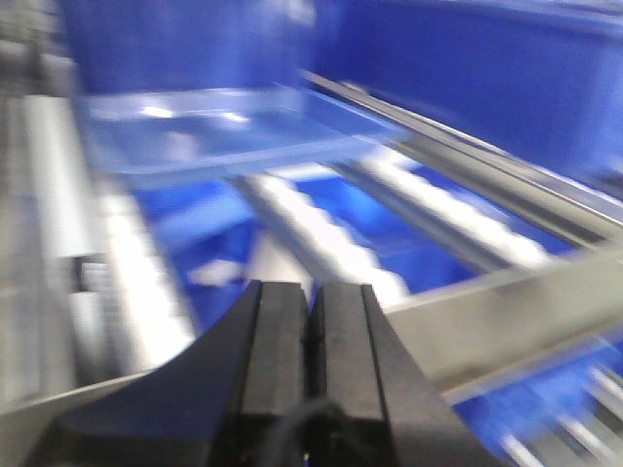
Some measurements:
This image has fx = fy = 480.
Tell me how far into the scene pixel (182, 57) sits, measured from the camera.
Options: 0.341 metres | 0.638 metres | 0.182 metres
0.638 metres
Tell me how far into the scene pixel (342, 19) sits, measured from the camera.
Options: 1.475 metres | 0.802 metres | 0.436 metres
0.802 metres
Tell me how far into the scene pixel (86, 98) sits, measured from the camera.
Options: 1.745 metres | 2.990 metres | 1.019 metres | 0.595 metres
0.595 metres
Tell me how far into the scene pixel (120, 96) sits, measured from the camera.
Options: 0.614 metres | 0.325 metres | 1.160 metres
0.614 metres
Tell me how far into the scene pixel (314, 410) sits, measured from the camera.
Options: 0.031 metres | 0.077 metres | 0.049 metres
0.077 metres
Tell me how far into the scene pixel (142, 52) sits, measured from the camera.
Options: 0.613 metres | 0.972 metres | 0.387 metres
0.613 metres
Compute the depth of pixel (27, 292) in camera coordinates.
Options: 0.135 metres | 0.287 metres | 0.609 metres
0.287 metres
